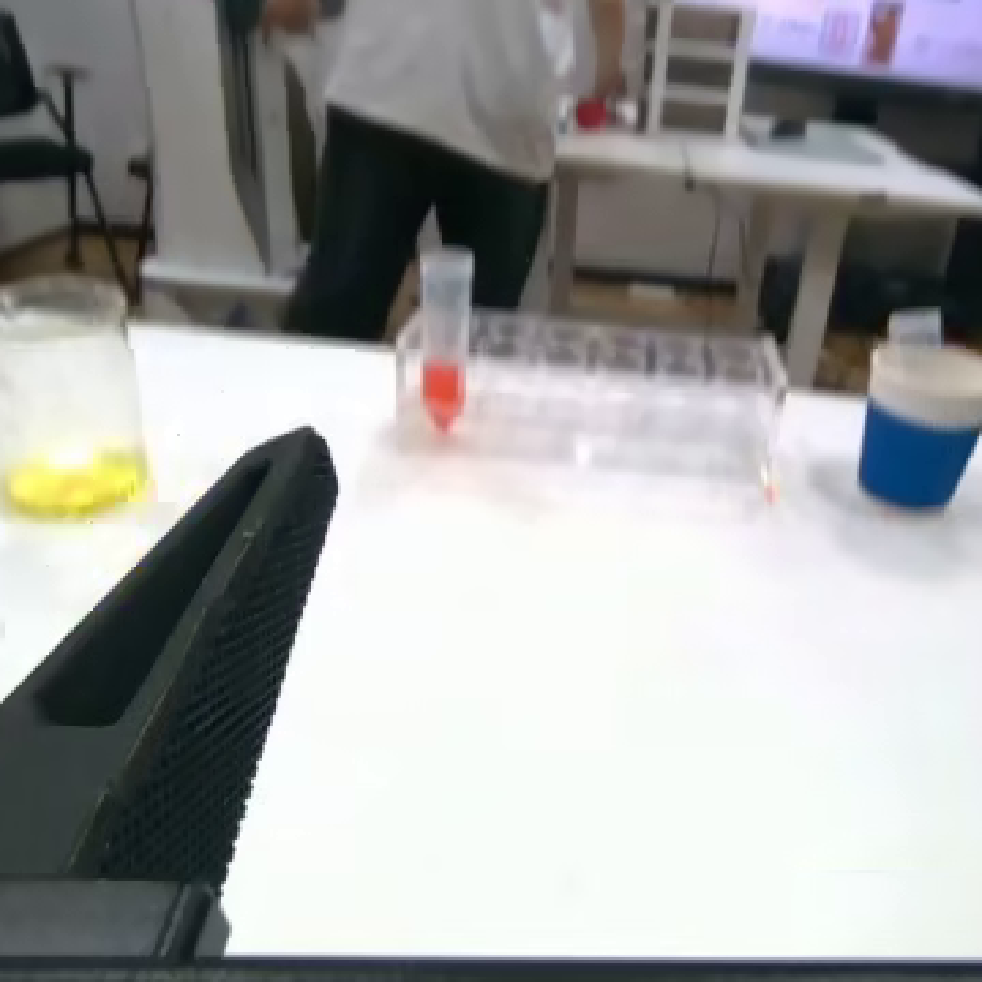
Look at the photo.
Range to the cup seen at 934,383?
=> About 55.0 centimeters from the camera.
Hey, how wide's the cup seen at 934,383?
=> Something like 6.5 centimeters.
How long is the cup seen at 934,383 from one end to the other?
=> It comes to about 9.9 centimeters.
